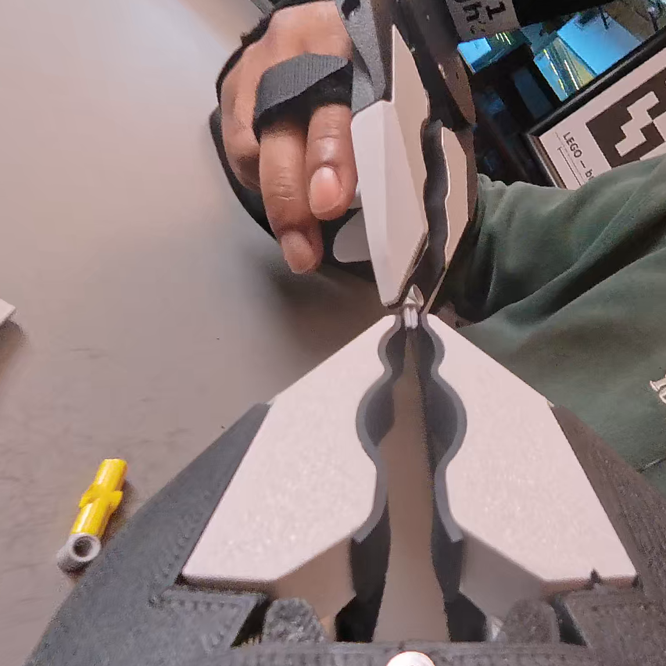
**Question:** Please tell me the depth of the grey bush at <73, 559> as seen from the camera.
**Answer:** 13.6 cm

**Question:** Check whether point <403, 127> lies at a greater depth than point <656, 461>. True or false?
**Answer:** false

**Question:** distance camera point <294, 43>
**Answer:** 20.5 cm

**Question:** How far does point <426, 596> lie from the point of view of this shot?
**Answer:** 22.4 cm

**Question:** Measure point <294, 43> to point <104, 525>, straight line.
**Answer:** 19.0 cm

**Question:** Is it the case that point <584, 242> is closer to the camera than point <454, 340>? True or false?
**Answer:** false

